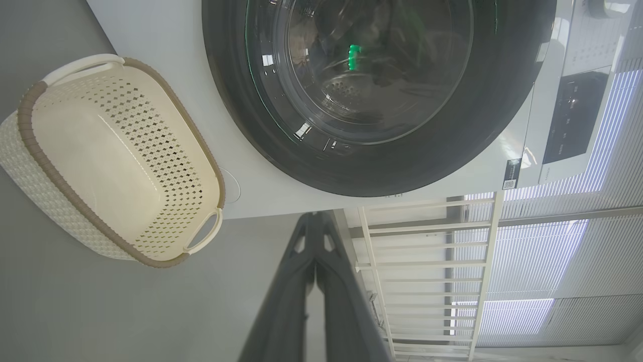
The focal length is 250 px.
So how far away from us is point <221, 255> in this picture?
About 25.2 in from the camera.
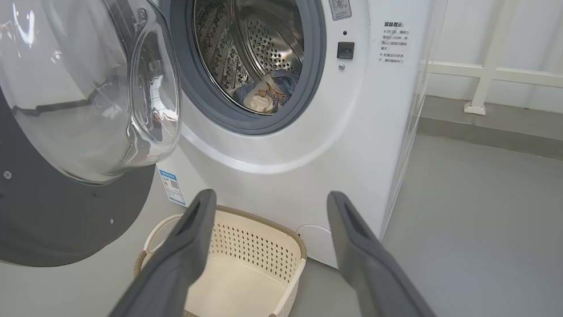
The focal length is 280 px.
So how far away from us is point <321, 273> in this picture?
About 23.6 in from the camera.
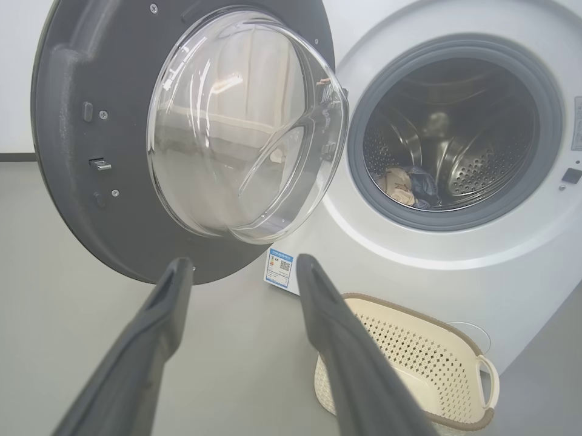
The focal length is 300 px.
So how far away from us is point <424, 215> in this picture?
About 24.0 in from the camera.
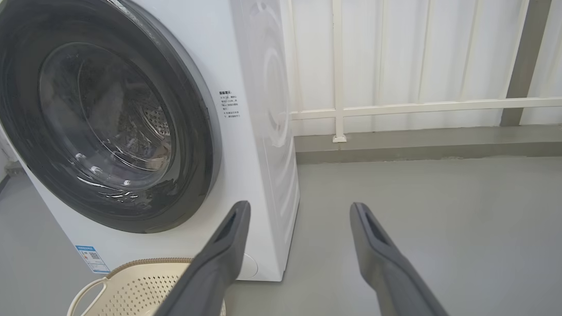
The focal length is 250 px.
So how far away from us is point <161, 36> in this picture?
About 15.0 in from the camera.
